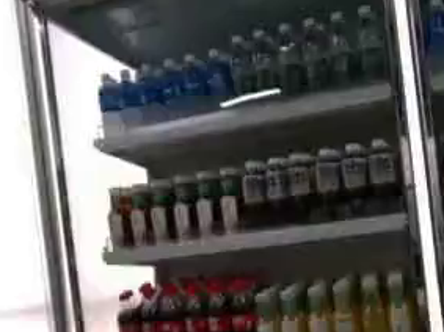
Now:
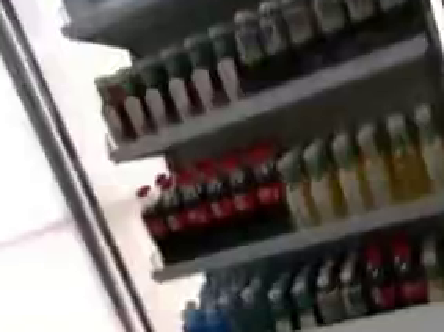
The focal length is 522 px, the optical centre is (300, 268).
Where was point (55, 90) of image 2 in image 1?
[70, 192]
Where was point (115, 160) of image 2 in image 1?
[107, 262]
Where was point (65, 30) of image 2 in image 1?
[97, 142]
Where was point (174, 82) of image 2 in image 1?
[180, 205]
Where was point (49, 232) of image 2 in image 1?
[24, 315]
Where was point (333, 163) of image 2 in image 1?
[307, 306]
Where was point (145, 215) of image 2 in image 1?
[121, 318]
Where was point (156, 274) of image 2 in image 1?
out of view
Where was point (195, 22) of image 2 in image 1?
[210, 161]
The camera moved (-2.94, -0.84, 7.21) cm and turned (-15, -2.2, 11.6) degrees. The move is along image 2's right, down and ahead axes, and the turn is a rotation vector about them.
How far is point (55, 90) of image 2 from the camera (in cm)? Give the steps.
Same point in image 1: (70, 192)
Lens distortion: small
Without the rotation = (70, 192) rotated by (15, 2.2, -11.6) degrees = (55, 97)
Disparity in y = 97 - 90 = 7 px, too small to triangulate
Depth by eye ≈ 208.7 cm
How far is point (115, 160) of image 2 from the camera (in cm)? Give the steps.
Same point in image 1: (107, 262)
Lens distortion: small
Without the rotation = (107, 262) rotated by (15, 2.2, -11.6) degrees = (113, 162)
Disparity in x = 113 - 115 = -2 px, too small to triangulate
Depth by eye ≈ 146.4 cm
